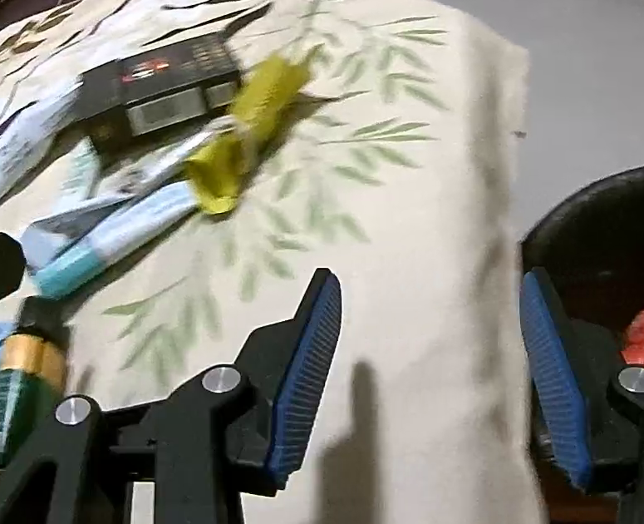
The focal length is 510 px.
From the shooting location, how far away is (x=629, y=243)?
1.073 feet

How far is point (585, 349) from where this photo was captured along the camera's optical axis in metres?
0.084

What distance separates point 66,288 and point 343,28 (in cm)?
21.4

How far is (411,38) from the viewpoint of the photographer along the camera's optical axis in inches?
10.11

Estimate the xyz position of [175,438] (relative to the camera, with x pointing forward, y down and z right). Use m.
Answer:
(0.074, 0.028, -0.023)

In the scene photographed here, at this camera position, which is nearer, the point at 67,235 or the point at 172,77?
the point at 67,235

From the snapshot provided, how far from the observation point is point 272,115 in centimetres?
21.8

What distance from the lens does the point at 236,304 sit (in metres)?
0.176

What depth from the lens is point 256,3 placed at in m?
0.374

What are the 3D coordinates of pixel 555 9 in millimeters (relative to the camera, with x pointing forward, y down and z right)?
(1357, -790, 727)

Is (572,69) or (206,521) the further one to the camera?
(572,69)

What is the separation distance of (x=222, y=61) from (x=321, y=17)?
8.9cm

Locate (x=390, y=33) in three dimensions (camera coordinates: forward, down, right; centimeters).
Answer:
(26.6, -12.7, 3.6)

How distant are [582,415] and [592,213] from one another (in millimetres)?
288

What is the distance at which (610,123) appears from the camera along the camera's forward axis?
0.999 metres

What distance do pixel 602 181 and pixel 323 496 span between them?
0.290 metres

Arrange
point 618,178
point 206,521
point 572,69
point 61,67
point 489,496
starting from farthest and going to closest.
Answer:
point 572,69
point 61,67
point 618,178
point 489,496
point 206,521

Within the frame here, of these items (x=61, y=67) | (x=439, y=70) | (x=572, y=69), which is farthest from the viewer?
(x=572, y=69)

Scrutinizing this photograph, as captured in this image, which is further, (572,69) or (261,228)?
(572,69)

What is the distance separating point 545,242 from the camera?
1.005ft

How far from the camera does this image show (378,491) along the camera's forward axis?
0.418 ft

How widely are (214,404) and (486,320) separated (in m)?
0.106

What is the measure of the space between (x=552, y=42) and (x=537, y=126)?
39.7 cm
